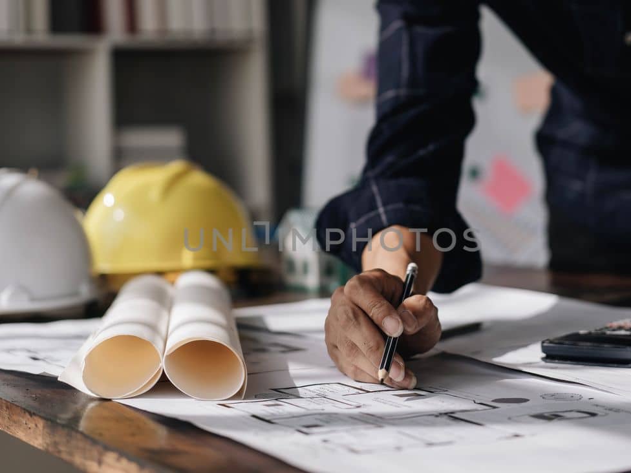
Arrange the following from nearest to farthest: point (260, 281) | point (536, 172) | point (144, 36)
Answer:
point (260, 281)
point (536, 172)
point (144, 36)

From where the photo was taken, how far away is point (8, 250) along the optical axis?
3.54ft

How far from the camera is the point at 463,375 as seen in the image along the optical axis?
0.71 meters

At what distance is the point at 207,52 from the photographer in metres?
3.29

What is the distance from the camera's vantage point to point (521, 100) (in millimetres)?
2425

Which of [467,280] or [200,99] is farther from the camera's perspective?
[200,99]

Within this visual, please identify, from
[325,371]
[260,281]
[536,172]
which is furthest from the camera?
[536,172]

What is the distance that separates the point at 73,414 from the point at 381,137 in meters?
0.56

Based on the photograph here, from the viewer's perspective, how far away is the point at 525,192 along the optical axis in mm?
2435

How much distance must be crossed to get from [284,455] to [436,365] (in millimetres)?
294

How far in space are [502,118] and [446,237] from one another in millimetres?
1575

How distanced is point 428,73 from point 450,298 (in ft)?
0.92

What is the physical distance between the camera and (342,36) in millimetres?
3009

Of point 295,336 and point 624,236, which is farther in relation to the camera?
point 624,236

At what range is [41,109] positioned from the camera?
317cm

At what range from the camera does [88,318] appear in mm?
1110

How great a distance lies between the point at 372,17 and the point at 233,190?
78cm

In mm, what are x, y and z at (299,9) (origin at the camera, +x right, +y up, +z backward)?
(-55, 798, -3290)

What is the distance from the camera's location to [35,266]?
1093 mm

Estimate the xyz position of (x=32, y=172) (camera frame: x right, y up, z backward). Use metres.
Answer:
(-0.36, 0.08, -1.20)

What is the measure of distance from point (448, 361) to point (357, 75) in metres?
2.25

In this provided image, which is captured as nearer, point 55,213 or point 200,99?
point 55,213

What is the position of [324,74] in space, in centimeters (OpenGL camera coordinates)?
(3, 53, -307)
